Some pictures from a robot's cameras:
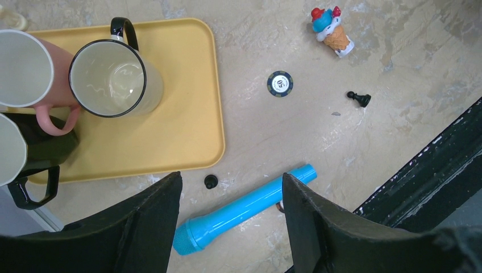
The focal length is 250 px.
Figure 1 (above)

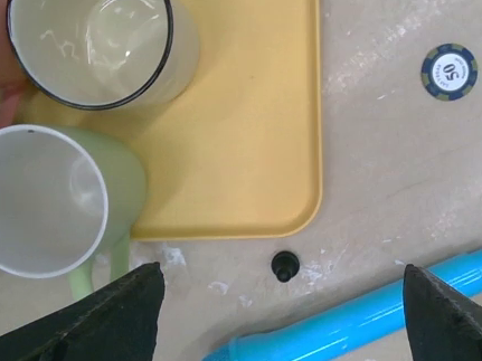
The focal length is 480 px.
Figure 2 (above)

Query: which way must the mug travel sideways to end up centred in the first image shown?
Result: right
